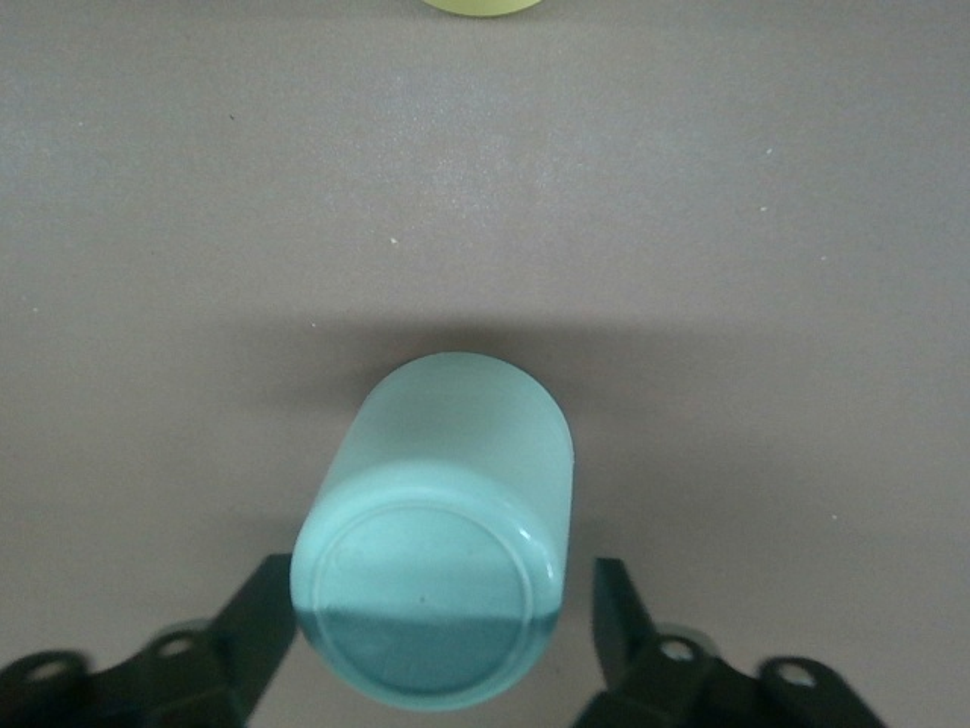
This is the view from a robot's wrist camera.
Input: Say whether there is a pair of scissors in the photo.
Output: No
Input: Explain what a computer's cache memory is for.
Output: Cache memory keeps frequently used data close to the processor so it can be accessed quickly.
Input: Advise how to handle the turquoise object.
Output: Grip its sides gently and evenly
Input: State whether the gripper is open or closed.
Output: Open
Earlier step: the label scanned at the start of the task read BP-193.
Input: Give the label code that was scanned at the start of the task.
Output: BP-193
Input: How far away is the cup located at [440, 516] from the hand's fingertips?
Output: 60 mm
